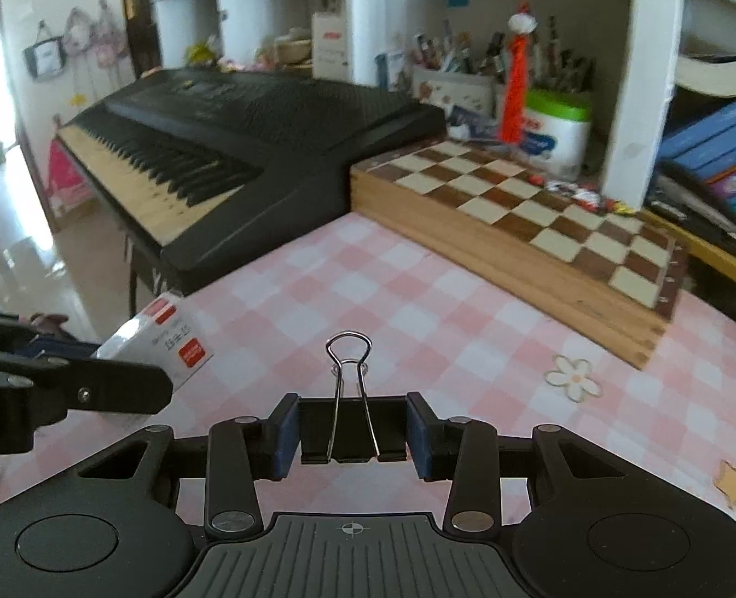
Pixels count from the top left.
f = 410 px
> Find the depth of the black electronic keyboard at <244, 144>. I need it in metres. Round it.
0.44
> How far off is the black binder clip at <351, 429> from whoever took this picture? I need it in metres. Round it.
0.12
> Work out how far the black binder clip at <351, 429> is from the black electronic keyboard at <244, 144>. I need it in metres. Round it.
0.41
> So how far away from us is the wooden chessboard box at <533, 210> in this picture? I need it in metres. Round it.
0.30
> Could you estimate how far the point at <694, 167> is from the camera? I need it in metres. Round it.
0.31
